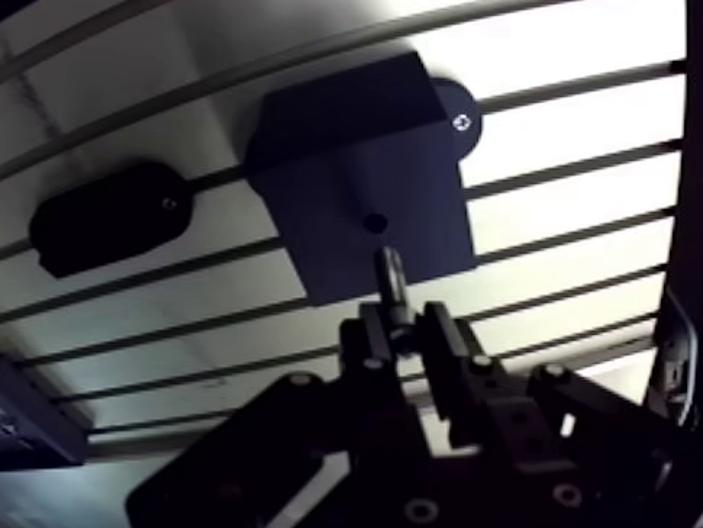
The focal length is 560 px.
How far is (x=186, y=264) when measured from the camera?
325 millimetres

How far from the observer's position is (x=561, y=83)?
261 mm

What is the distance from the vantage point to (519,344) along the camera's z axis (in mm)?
385

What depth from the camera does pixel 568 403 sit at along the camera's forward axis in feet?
0.406

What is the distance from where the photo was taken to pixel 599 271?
1.128 ft

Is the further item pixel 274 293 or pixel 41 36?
pixel 274 293

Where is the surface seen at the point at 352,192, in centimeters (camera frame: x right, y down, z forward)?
(0.1, -2.7, 20.8)

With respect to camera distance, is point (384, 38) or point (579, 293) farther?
point (579, 293)

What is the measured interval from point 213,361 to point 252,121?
0.188m

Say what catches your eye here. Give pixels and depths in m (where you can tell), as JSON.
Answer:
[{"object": "dark block", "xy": [338, 150], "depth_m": 0.196}, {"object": "bolt", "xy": [392, 286], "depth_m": 0.192}, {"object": "low black holder", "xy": [112, 216], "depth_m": 0.273}, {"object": "dark round disc", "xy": [460, 119]}]

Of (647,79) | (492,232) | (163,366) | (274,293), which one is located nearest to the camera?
(647,79)

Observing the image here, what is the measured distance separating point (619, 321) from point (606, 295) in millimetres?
34

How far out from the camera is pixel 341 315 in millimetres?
355

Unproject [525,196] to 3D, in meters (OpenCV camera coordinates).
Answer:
(0.098, -0.038, 0.301)

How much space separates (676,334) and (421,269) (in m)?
0.288

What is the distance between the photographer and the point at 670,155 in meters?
0.285

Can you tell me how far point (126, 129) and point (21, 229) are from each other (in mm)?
103

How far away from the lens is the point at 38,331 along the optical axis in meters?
0.350
